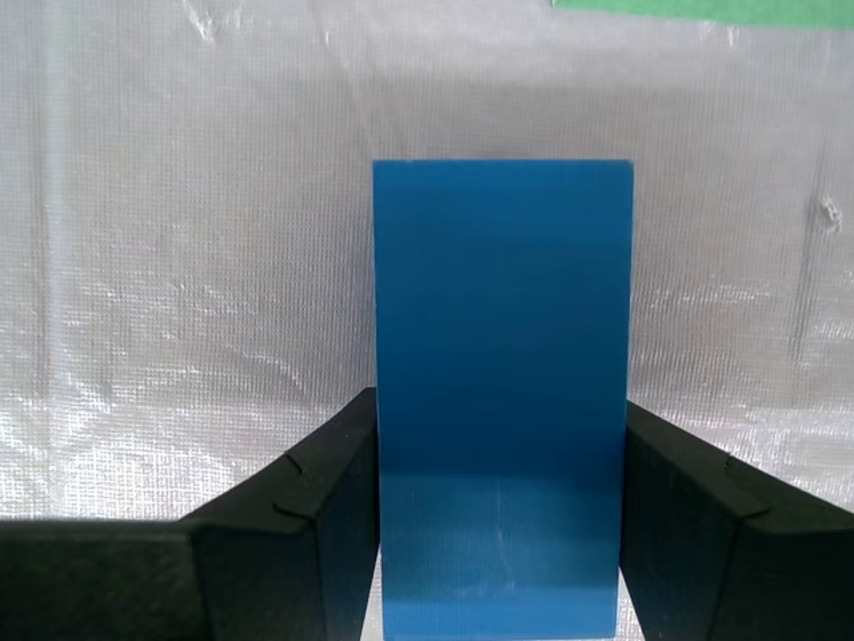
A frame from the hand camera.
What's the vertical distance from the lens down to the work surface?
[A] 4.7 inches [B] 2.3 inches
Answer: A
